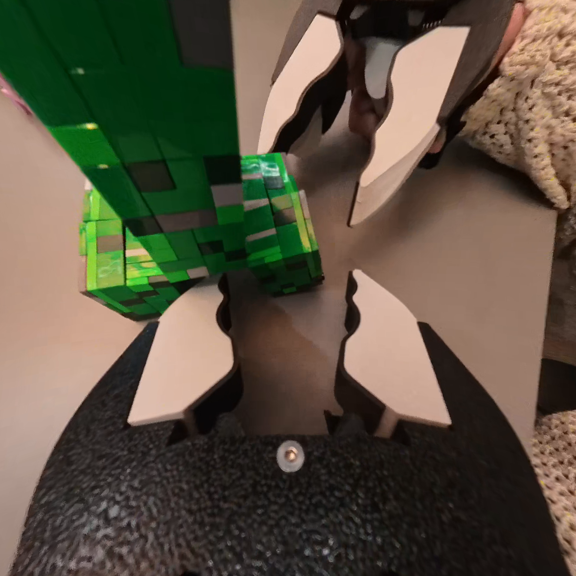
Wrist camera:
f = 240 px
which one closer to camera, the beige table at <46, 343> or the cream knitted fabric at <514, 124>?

The beige table is nearer the lens.

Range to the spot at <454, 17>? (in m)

That's 0.106 metres.

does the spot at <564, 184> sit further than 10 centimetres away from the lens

Yes

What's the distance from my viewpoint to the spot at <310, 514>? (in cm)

About 4.2 centimetres from the camera.

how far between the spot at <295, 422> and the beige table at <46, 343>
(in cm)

They're about 13.9 centimetres apart.

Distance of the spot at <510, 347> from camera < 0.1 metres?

No

